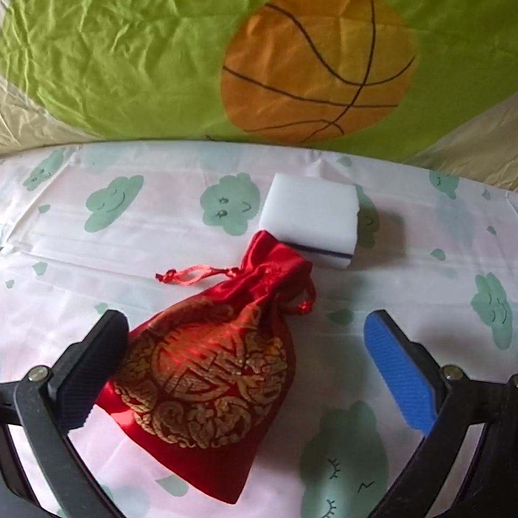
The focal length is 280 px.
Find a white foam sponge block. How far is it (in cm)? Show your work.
Location: (311, 214)
Endpoints: (261, 210), (358, 229)
Span in pixels = sqrt((358 - 261)^2 + (229 - 210)^2) = 99 px
Physical span ≈ 5.7 cm
Distance = focal length * physical span / span in pixels = 280 * 5.7 / 99 = 16.1 cm
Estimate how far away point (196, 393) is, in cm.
8.3
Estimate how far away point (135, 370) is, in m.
0.087
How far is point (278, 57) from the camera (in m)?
0.170
